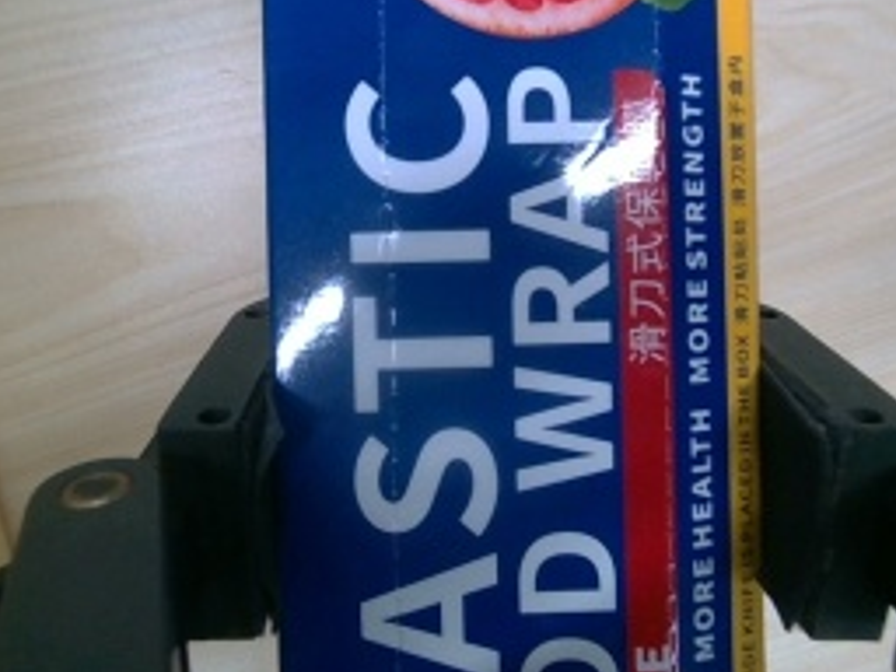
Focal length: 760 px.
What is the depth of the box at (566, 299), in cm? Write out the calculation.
Physical size ≈ 5.2 cm
Opposite edges: (271, 303), (754, 298)
Size in the image = sqrt((754 - 271)^2 + (303 - 298)^2) = 483 px
Distance from the camera = focal length * physical size / size in the image = 760 * 5.2 / 483 = 8.2 cm
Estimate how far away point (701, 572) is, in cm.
8.0
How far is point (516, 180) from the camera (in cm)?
8.0
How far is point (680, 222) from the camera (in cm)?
8.1
